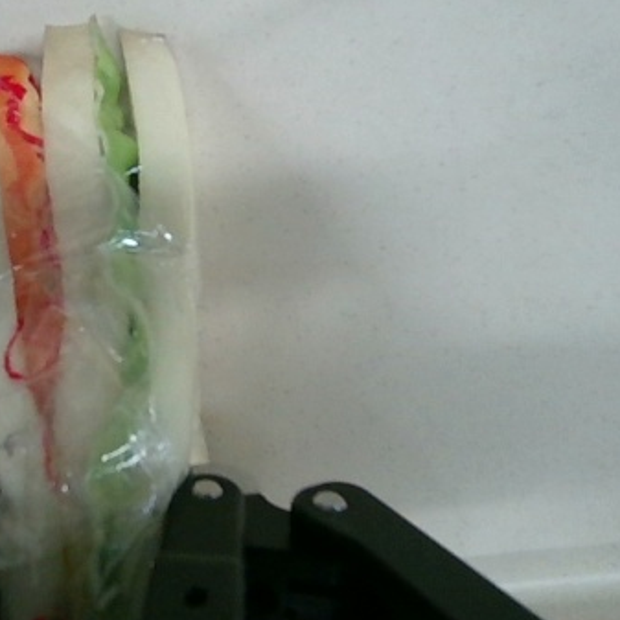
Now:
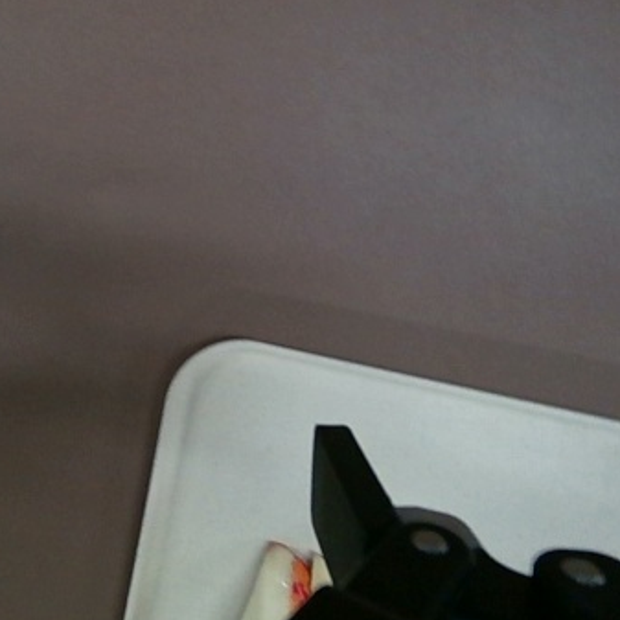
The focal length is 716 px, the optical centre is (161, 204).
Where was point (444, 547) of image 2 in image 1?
on the gripper
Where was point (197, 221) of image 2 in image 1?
out of view
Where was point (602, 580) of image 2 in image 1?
on the gripper
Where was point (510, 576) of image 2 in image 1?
on the gripper
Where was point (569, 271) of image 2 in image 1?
out of view
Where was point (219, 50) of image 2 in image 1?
out of view
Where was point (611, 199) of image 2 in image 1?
out of view
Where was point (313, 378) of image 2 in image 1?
out of view
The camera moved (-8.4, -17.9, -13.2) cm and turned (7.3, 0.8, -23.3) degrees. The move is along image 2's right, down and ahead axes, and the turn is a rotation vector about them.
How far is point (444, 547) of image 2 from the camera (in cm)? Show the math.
Same point in image 1: it moves with the camera, so can't triangulate
Depth by eye: about 10.1 cm
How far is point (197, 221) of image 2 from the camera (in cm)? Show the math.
Same point in image 1: out of view, so can't triangulate
Depth by eye: about 31.5 cm
